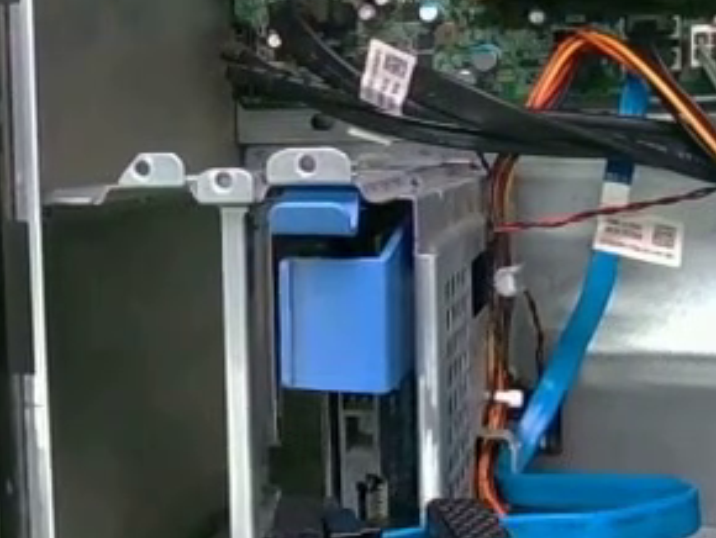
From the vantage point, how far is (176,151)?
29.8cm

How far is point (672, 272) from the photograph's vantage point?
32.9cm

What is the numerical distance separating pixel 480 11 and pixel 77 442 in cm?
18.4

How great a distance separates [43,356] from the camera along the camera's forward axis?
0.203 m

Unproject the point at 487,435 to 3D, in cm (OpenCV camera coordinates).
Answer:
(3.4, 4.3, 26.3)

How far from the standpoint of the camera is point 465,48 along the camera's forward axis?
0.317 metres

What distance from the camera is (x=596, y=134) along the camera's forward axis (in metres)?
0.257

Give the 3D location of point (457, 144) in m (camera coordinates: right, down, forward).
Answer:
(0.027, -0.034, 0.266)

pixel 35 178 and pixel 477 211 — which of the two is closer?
pixel 35 178

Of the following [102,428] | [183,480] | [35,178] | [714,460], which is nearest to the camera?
[35,178]

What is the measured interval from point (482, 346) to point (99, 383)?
100mm

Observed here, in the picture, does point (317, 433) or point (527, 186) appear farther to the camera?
point (527, 186)

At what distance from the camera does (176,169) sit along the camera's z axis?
197 mm

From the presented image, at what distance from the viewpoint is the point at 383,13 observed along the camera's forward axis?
321mm

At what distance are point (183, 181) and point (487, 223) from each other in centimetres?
10.0

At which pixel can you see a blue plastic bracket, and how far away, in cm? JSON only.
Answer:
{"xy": [341, 287], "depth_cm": 19.3}

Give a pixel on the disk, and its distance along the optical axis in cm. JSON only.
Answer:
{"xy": [369, 435], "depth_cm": 20.5}

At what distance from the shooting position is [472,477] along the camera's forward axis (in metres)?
0.252

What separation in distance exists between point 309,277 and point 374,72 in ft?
0.275
